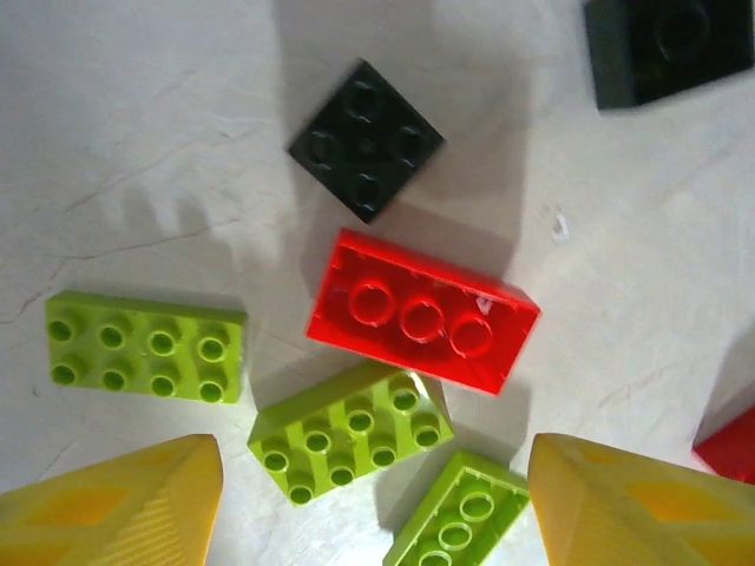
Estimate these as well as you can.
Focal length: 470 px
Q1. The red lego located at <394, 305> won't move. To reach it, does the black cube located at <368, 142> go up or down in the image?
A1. down

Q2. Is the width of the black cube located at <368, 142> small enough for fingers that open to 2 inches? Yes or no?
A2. yes

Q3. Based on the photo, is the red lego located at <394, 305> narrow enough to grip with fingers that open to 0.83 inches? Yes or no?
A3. no

